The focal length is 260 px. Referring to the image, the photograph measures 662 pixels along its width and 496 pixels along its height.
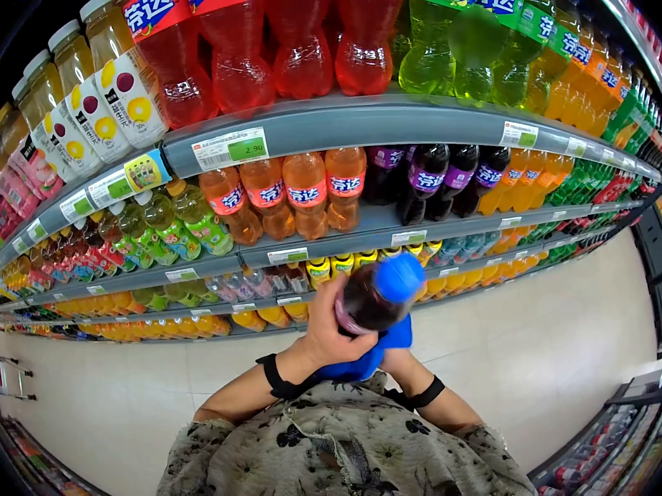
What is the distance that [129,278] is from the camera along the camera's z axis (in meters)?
0.510

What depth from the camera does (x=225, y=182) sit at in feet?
1.130

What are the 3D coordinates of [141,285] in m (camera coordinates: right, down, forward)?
(-0.501, 0.094, 0.529)

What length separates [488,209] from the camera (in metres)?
0.515

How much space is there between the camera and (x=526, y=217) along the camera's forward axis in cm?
54.9

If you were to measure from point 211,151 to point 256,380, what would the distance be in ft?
1.027

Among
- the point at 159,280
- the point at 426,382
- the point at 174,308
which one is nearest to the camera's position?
the point at 426,382

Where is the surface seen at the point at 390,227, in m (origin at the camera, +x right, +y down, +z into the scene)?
(0.126, -0.044, 0.524)

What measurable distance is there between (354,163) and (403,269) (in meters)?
0.238

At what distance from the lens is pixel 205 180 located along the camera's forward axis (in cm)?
33.1

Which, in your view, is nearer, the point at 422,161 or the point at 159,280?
the point at 422,161

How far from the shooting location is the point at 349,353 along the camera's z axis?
0.296m

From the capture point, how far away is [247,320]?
0.964 meters

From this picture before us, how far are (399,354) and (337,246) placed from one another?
1.305ft

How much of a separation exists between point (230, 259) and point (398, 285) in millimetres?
417

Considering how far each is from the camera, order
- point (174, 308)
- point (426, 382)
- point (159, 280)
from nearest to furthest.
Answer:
1. point (426, 382)
2. point (159, 280)
3. point (174, 308)

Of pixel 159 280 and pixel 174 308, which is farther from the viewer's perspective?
pixel 174 308

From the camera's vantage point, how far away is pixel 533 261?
1.018m

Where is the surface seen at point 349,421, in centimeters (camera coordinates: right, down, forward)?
(2.1, 20.1, 24.5)

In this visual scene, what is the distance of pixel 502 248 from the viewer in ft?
2.646

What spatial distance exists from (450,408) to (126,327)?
131.6 cm

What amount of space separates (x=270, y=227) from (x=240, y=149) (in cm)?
24.5

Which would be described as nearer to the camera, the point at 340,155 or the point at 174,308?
the point at 340,155
